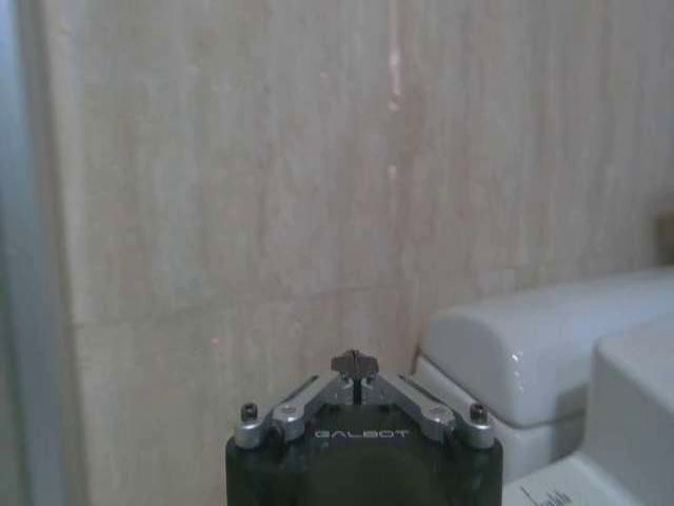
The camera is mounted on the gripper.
So how far away from us is the point at 243,121 in this picture?
a) 59.8 centimetres
b) 36.4 centimetres
b)
Does the point at 146,253 sit beyond the 80 centimetres mark from the camera?
a) No
b) Yes
a)
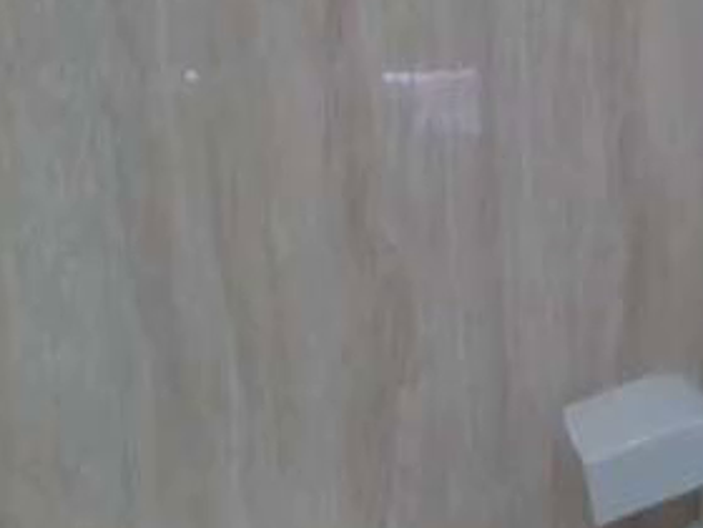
So how far away from us is the point at 593,119 in this picture?
a) 32.1 centimetres
b) 16.5 centimetres
c) 121.2 centimetres
d) 62.4 centimetres
d)
Does the point at 556,230 sit beyond the 40 centimetres mark from the camera?
a) Yes
b) No
a)
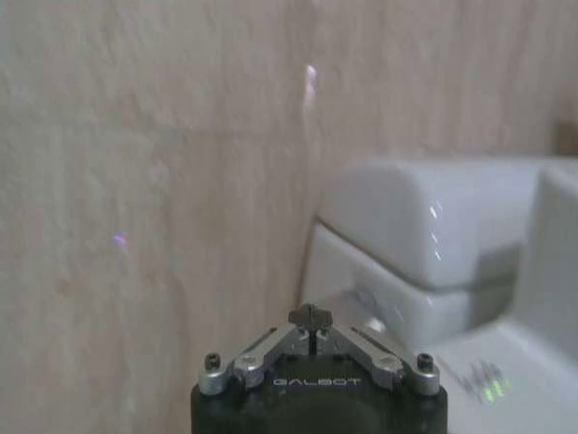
So how far away from us is the point at 27,219 in this picture?
a) 24.7 centimetres
b) 53.5 centimetres
a)
Does the point at 71,119 sit beyond the 40 centimetres mark from the camera?
a) Yes
b) No
b)
